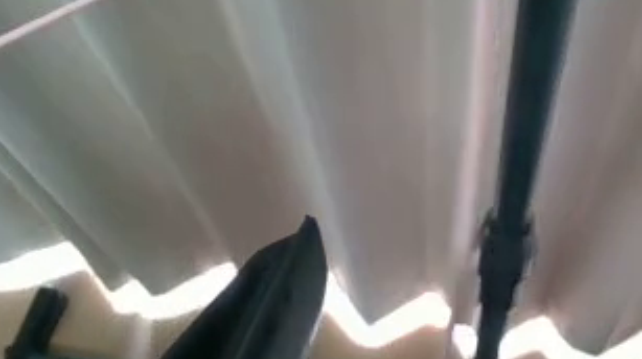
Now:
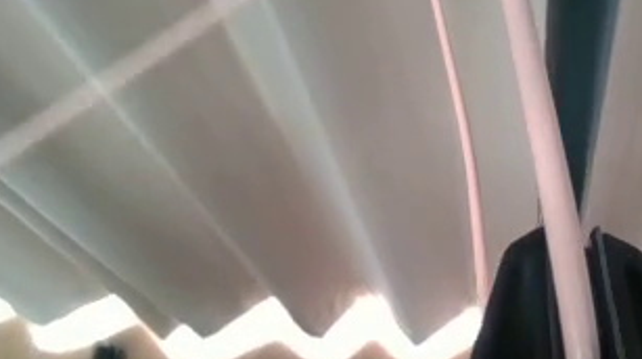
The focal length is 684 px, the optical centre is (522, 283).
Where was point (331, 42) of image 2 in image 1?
[318, 3]
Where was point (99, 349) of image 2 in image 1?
[41, 291]
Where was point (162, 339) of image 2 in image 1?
[109, 289]
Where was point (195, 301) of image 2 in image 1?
[150, 257]
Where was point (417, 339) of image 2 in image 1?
[369, 316]
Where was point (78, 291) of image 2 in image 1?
[29, 234]
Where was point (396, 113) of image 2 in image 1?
[373, 82]
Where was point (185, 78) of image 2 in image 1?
[167, 22]
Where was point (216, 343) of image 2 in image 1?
[165, 301]
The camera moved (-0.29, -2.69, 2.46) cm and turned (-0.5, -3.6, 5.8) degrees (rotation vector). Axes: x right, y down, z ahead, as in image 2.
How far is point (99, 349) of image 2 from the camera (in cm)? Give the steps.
Match in image 1: (41, 291)
Lens distortion: too large to triangulate
Estimated depth: about 116.9 cm
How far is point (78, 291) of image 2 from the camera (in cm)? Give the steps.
Match in image 1: (29, 234)
Lens distortion: too large to triangulate
Estimated depth: about 112.0 cm
